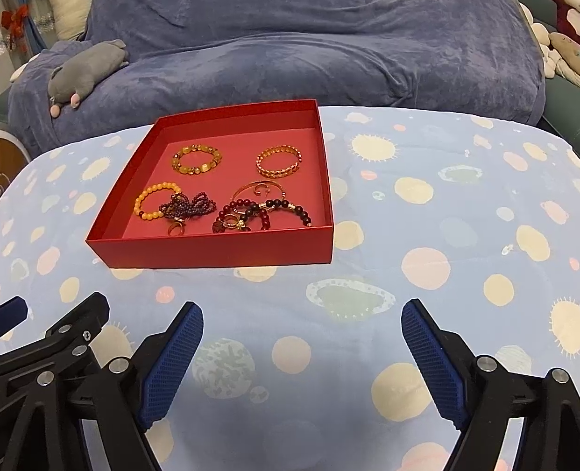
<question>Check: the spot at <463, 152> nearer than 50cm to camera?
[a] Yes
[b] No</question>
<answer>[a]</answer>
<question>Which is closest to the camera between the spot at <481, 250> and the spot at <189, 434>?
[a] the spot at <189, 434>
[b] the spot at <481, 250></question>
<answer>[a]</answer>
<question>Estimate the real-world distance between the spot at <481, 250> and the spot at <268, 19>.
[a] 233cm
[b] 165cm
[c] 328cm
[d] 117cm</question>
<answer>[d]</answer>
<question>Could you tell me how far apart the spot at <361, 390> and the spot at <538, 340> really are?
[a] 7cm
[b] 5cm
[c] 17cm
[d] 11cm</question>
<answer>[c]</answer>
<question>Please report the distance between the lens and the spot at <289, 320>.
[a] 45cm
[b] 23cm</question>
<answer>[b]</answer>
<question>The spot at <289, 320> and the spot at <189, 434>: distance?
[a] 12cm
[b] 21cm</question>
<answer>[a]</answer>
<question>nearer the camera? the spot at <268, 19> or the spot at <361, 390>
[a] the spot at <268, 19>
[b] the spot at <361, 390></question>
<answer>[b]</answer>
